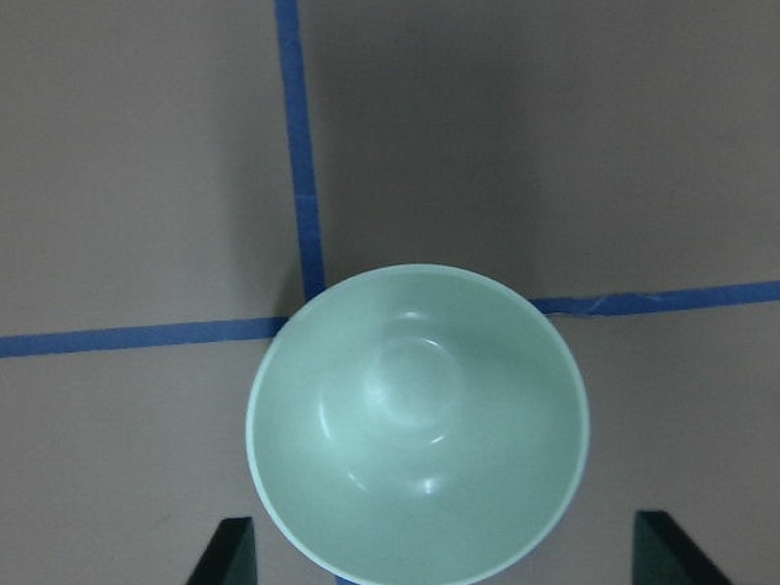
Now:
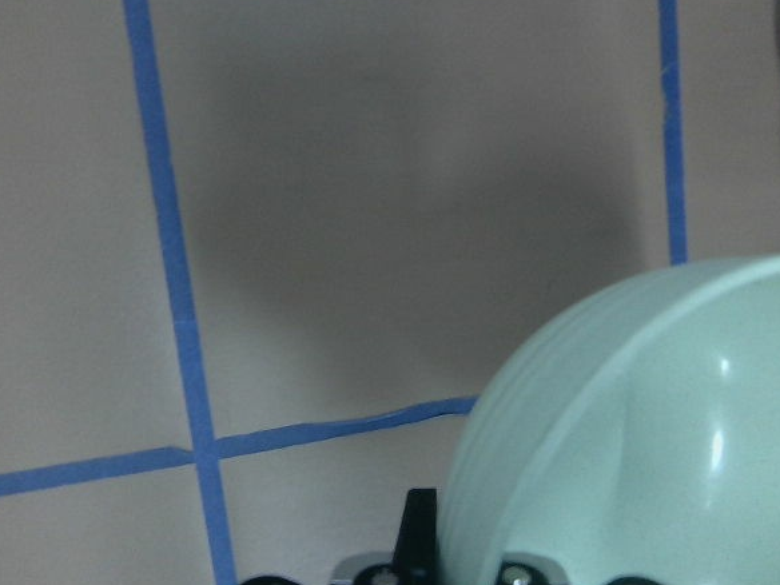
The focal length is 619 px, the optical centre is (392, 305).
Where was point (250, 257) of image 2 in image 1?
[371, 135]
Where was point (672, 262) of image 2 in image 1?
out of view
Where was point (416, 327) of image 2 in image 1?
[527, 220]
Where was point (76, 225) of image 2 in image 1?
[212, 91]
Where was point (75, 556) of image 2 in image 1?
[189, 409]
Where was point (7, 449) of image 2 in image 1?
[136, 302]
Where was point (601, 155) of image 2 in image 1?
[738, 53]
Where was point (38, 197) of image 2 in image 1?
[179, 62]
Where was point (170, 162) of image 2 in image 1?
[302, 35]
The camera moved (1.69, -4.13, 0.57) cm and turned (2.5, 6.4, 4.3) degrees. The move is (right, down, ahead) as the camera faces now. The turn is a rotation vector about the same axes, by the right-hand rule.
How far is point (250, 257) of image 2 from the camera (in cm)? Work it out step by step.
Same point in image 1: (371, 135)
Lens distortion: small
Without the rotation = (371, 135) rotated by (-2.5, -6.4, -4.3) degrees = (290, 167)
Disparity in y = 167 − 257 = -90 px
Pixels from centre = 167 − 305 = -138 px
Depth = (focal length × move down − pixels from centre × move ahead) ÷ disparity = (619 × (-4.13) − (-138) × 0.57) ÷ (-90) = (-2556.47 − (-78.66)) ÷ (-90) = -2477.81 ÷ (-90) = 27.5 cm
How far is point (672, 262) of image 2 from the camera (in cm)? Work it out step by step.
Same point in image 1: out of view, so can't triangulate
Depth by eye ≈ 31.1 cm
